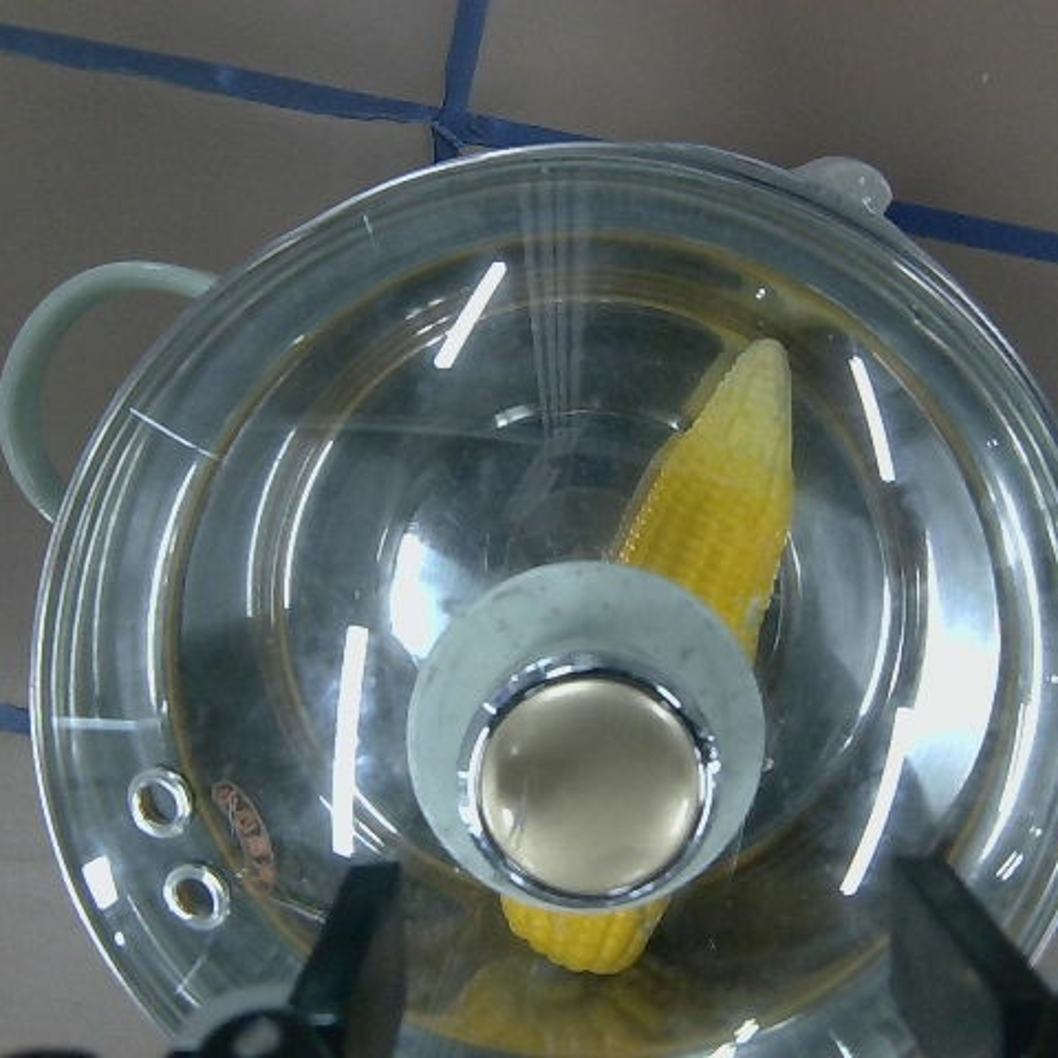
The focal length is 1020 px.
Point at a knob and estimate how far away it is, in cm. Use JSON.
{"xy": [594, 781], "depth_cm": 17.2}
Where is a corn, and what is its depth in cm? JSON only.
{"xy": [726, 499], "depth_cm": 27.1}
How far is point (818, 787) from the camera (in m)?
0.301
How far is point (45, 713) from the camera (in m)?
0.234
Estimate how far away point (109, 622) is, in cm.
23.9
